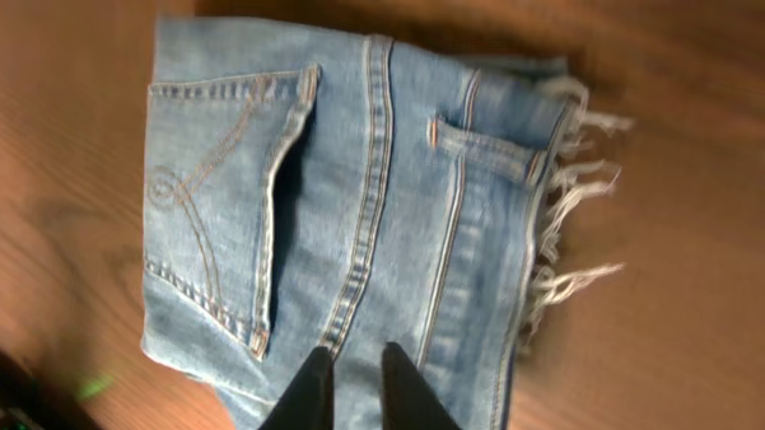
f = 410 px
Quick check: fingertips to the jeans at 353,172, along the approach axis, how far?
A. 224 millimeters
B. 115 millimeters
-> B
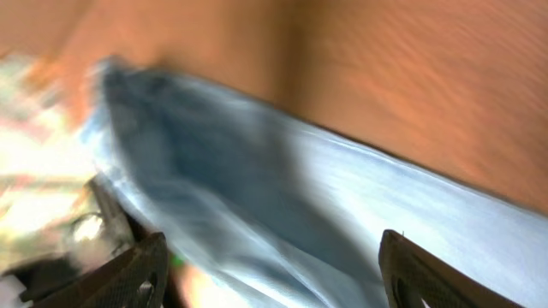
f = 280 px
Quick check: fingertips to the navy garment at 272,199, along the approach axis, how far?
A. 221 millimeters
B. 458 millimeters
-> A
